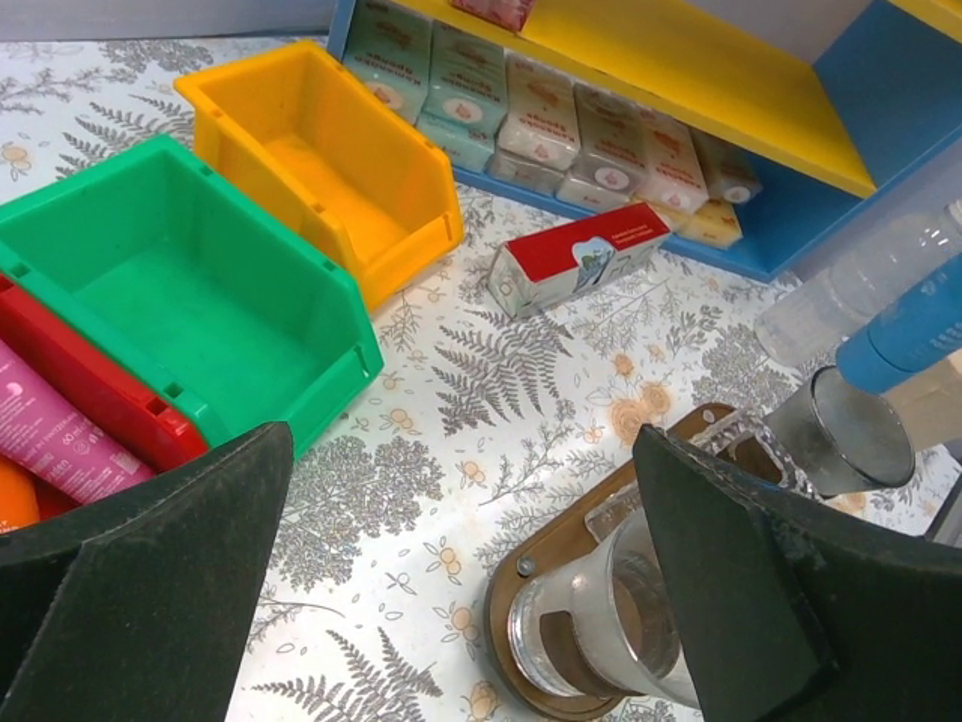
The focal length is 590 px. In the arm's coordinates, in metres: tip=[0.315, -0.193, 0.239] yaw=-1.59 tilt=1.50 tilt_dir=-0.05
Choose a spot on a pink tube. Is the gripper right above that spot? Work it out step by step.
Pink tube: at (48, 436)
Where the gripper would land: (307, 615)
Offset right in the picture ≈ -0.134 m
Offset up in the picture ≈ 0.051 m
Picture right, in the arm's axes = (cos(yaw), sin(yaw)) = (cos(-1.59), sin(-1.59)) = (-0.019, -1.000)
Picture up, in the arm's axes = (-sin(yaw), cos(yaw)) = (1.000, -0.019)
Move = offset right × picture right + offset up × picture up = -0.134 × (-0.019, -1.000) + 0.051 × (1.000, -0.019) = (0.054, 0.133) m
Target = tip + move = (0.315, -0.193) + (0.054, 0.133) = (0.369, -0.060) m
Distance to move = √(0.054² + 0.133²) = 0.144 m
Lined up (within 0.02 m)? 0.144 ≥ 0.02, so no
